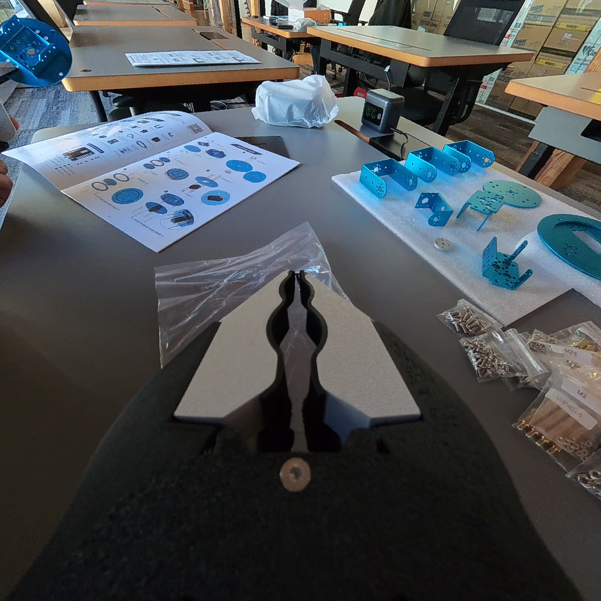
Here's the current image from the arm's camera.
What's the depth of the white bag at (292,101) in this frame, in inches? 20.1
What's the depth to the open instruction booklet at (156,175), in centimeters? 38.7
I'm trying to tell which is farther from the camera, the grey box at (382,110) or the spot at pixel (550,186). spot at pixel (550,186)
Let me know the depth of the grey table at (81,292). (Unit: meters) 0.246
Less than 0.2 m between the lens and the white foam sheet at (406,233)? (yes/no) No
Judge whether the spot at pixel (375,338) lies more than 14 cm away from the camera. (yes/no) No
